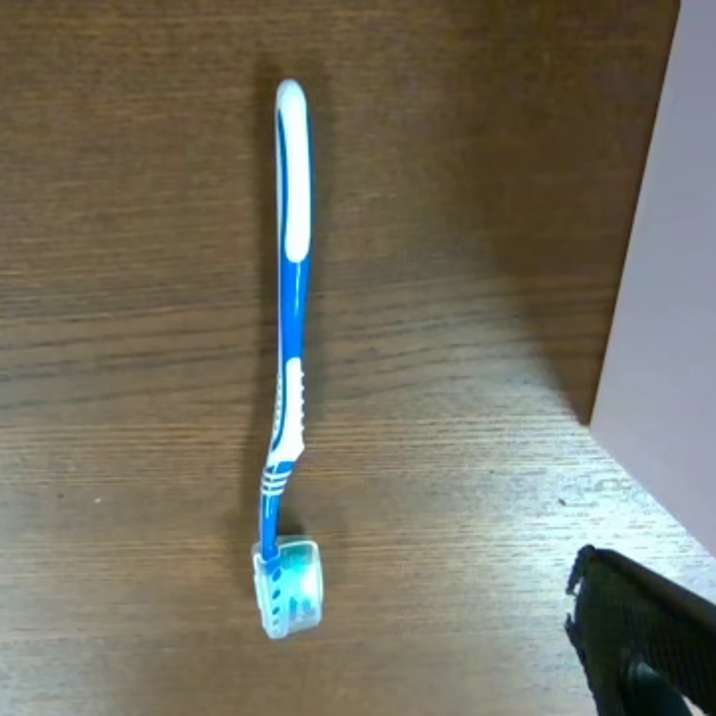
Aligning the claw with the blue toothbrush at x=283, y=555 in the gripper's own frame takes 0.2 in right and 3.7 in down.
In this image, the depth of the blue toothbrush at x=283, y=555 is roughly 9.2 in.
